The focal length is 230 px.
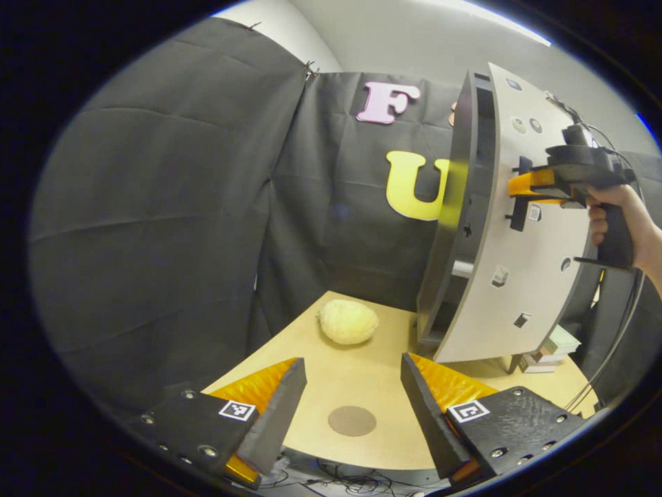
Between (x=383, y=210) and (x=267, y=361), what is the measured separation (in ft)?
2.45

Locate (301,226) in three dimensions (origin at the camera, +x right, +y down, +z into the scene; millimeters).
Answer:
(-137, -112, 989)

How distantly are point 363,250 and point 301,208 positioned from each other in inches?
13.69

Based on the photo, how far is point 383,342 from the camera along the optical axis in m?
0.66

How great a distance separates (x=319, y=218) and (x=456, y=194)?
0.60 metres

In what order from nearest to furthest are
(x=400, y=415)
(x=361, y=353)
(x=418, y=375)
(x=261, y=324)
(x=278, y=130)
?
(x=418, y=375)
(x=400, y=415)
(x=361, y=353)
(x=278, y=130)
(x=261, y=324)

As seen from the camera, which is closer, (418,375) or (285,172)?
(418,375)

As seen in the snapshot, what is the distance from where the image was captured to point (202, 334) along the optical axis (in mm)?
748

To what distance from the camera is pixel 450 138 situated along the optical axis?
2.547 feet

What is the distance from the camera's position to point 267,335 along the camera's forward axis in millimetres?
1137

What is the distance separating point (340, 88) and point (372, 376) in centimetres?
139.9

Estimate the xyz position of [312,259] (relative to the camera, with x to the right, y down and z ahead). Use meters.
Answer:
(-0.088, 0.056, 1.014)

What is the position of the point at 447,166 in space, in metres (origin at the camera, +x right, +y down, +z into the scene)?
(0.479, -0.398, 0.775)

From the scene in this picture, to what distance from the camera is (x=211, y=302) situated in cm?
78.4

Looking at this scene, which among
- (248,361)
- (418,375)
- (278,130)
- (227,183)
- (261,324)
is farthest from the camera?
(261,324)

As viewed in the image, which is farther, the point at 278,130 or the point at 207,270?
the point at 278,130

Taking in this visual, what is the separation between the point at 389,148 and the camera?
855mm

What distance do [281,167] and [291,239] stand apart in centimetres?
38.9

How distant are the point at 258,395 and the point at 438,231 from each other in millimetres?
742

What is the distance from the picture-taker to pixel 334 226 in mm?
954

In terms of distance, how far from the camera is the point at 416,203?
2.721 ft

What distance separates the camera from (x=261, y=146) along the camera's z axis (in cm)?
81.5

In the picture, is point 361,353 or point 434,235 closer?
point 361,353
